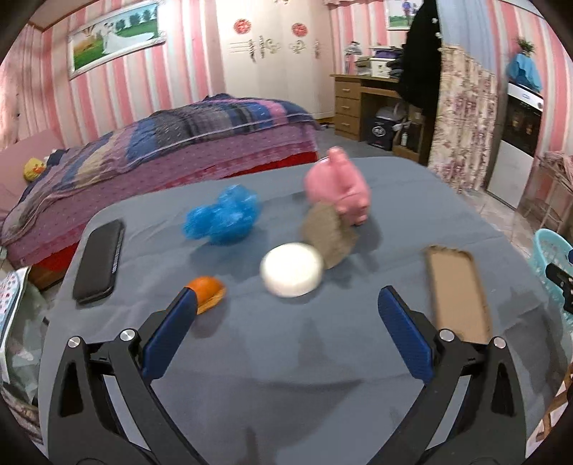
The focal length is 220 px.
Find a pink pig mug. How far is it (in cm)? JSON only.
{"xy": [335, 181], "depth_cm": 24.9}
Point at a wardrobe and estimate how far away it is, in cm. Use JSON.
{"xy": [277, 52], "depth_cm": 204.6}
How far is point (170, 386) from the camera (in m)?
0.133
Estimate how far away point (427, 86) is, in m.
1.096
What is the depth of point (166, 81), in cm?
206.0
